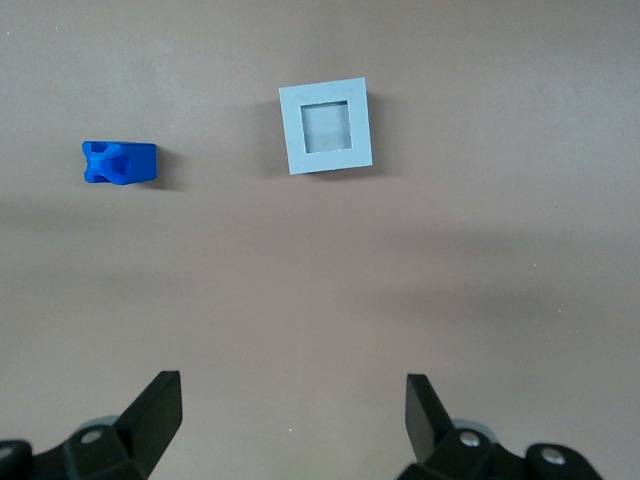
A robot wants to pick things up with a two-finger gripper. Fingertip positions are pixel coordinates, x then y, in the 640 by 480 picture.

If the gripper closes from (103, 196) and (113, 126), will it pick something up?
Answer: Yes

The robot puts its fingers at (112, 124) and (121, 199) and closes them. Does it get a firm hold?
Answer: Yes

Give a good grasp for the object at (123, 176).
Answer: [[110, 194], [115, 129]]

